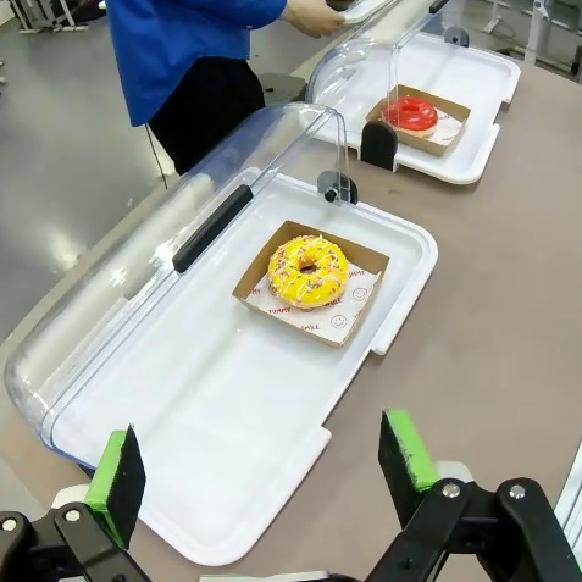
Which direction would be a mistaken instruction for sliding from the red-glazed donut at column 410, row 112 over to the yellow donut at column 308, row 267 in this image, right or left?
right
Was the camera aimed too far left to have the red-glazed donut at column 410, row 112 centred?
yes
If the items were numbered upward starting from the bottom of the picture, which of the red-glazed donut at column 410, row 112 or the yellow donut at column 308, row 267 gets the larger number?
the red-glazed donut
